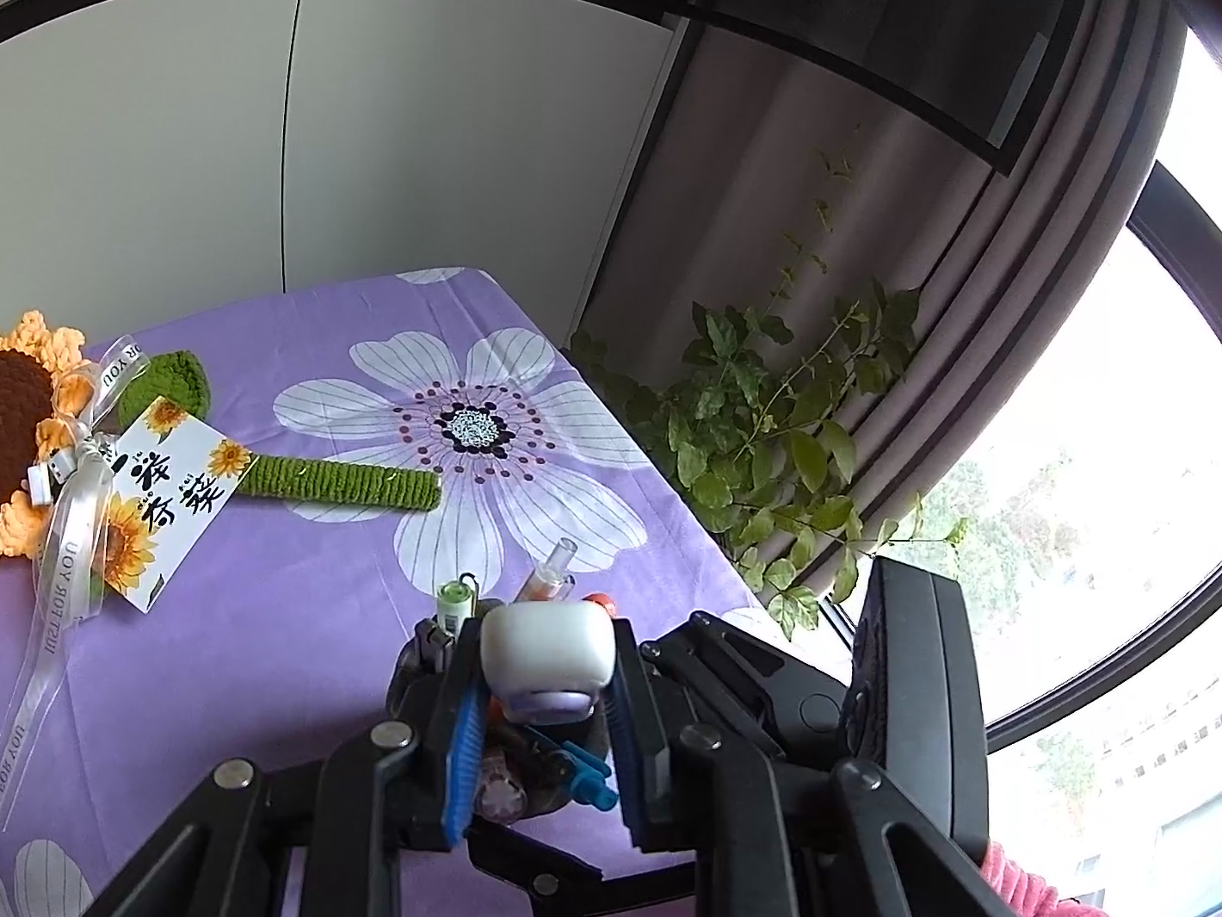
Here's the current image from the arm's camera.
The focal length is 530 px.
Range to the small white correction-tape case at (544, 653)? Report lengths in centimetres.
The small white correction-tape case at (544, 653) sits about 9.4 cm away.
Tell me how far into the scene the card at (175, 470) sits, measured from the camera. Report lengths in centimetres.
Around 23.6 cm.
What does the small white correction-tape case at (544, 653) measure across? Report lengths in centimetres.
2.5 cm wide.
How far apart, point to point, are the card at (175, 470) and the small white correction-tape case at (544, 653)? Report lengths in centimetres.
Close to 25.5 cm.
